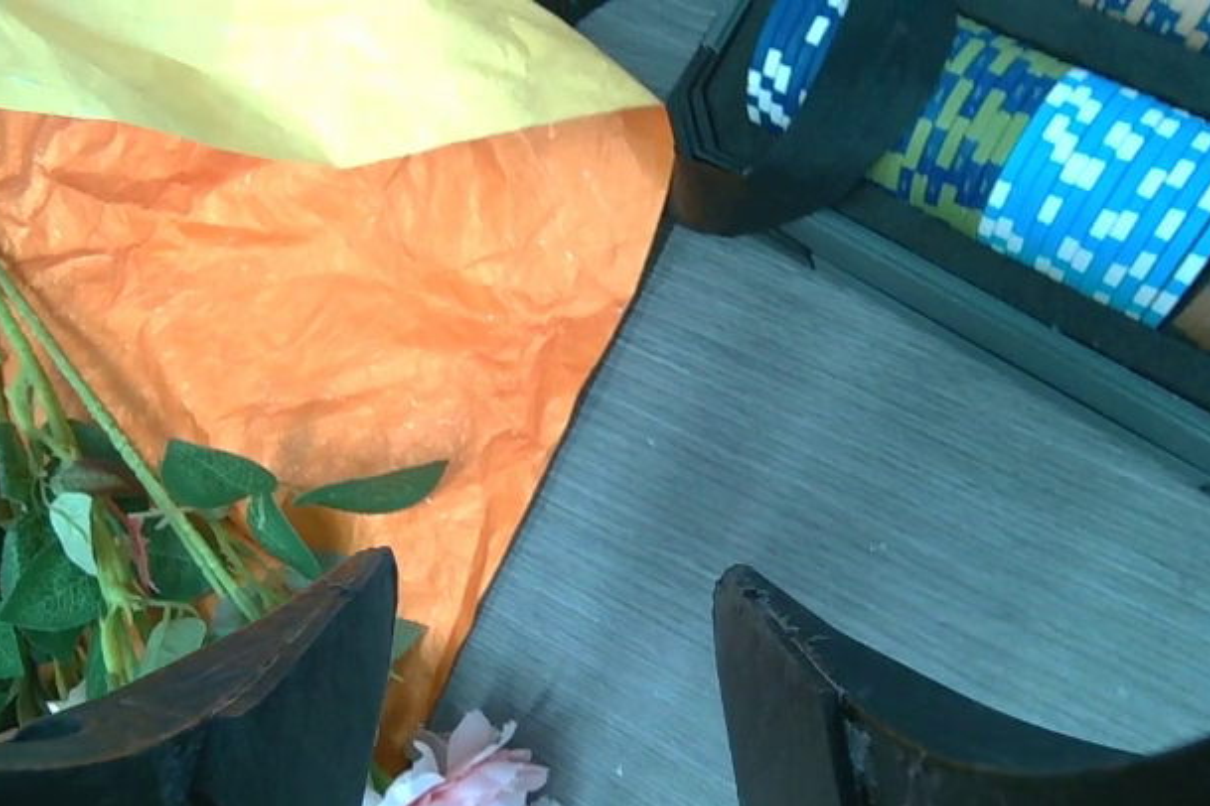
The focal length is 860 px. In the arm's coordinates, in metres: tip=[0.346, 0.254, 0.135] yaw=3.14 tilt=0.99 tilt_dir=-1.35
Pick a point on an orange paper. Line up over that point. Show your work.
Orange paper: at (342, 322)
Spot straight below the gripper: (678, 561)
Gap right in the image ≈ -0.115 m
Gap up in the image ≈ 0.081 m
Image right, in the arm's axes = (cos(yaw), sin(yaw)) = (cos(3.14), sin(3.14)) = (-1.000, 0.002)
Image up, in the arm's axes = (-sin(yaw), cos(yaw)) = (-0.002, -1.000)
Move = gap right × image right + gap up × image up = -0.115 × (-1.000, 0.002) + 0.081 × (-0.002, -1.000) = (0.115, -0.081) m
New position = tip + move = (0.346, 0.254) + (0.115, -0.081) = (0.461, 0.173) m
Distance to move = √(0.115² + (-0.081)²) = 0.141 m
Lined up before moving (within 0.02 m)? 0.141 ≥ 0.02, so no
